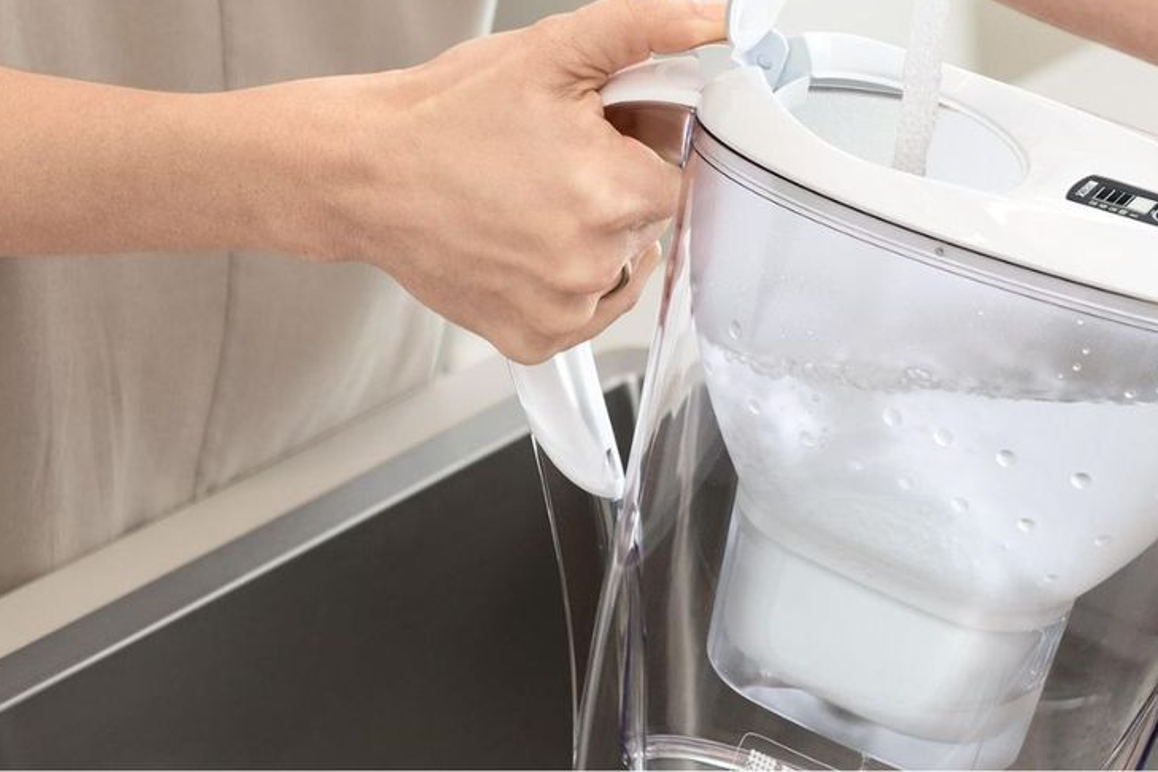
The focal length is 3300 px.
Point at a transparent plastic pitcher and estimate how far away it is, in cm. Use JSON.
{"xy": [939, 415], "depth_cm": 91.2}
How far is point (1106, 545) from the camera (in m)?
0.928
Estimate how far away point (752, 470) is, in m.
0.957
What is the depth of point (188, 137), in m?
1.039
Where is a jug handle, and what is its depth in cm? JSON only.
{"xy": [575, 372], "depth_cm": 106.6}
